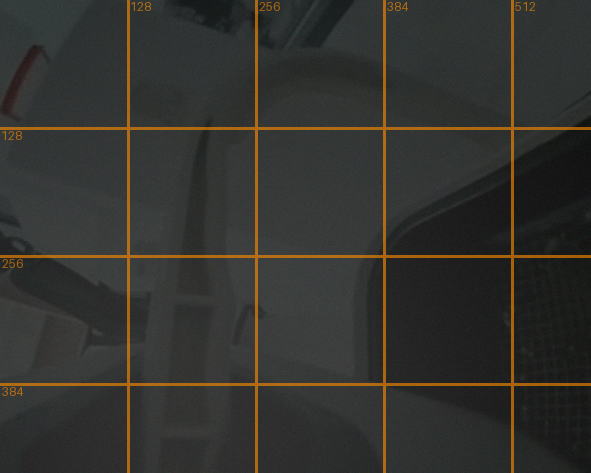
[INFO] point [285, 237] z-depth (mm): 359
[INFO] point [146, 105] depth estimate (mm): 316
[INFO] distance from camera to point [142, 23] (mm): 348
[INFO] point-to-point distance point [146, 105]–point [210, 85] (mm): 88
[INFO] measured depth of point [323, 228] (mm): 390
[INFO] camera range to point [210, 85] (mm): 370
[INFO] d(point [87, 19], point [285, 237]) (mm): 353
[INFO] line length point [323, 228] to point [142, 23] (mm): 337
